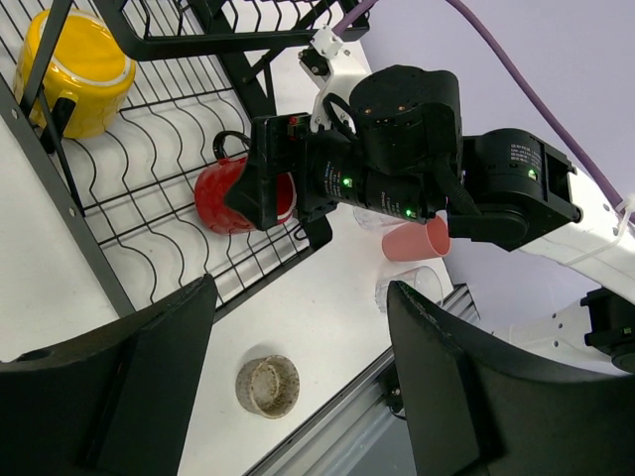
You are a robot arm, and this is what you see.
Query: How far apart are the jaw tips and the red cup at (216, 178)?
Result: approx. 0.313 m
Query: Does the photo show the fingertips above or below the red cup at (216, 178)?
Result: below
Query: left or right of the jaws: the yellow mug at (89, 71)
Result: left
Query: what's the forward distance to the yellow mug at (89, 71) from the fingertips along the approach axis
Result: approx. 0.237 m
